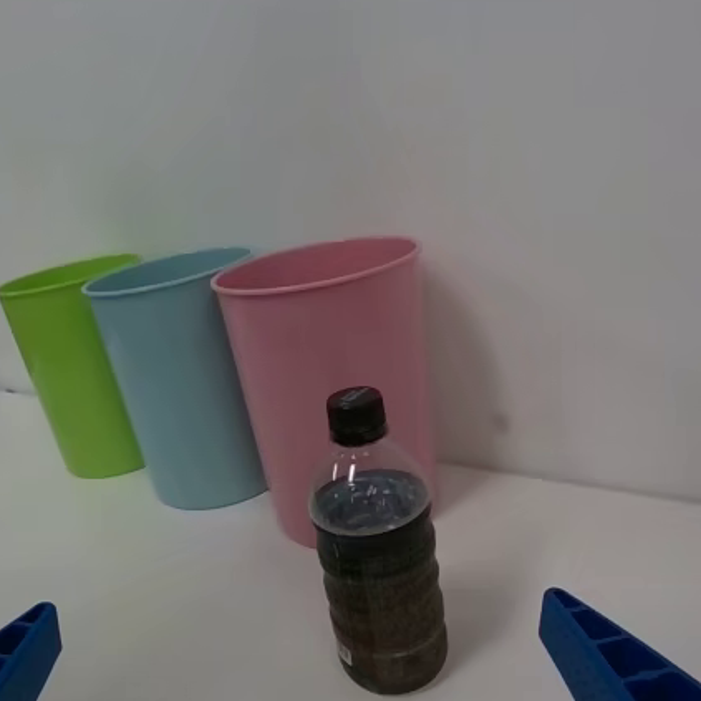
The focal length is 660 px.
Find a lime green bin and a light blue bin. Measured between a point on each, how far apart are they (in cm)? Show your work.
Lime green bin: pixel (72, 365), depth ≈ 68.4 cm
Light blue bin: pixel (183, 372), depth ≈ 57.9 cm
Offset in the image plane ≈ 13.6 cm
Depth offset = 68.4 − 57.9 = 10.5 cm
Straight-line distance = √(offset in the image plane² + depth offset²) = √(13.6² + 10.5²) = 17.2 cm
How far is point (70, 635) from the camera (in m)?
0.499
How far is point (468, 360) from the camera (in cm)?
57.0
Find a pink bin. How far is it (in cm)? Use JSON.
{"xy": [335, 375], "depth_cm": 46.6}
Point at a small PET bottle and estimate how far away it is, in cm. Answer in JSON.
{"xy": [378, 547], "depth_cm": 34.9}
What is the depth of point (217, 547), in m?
0.573
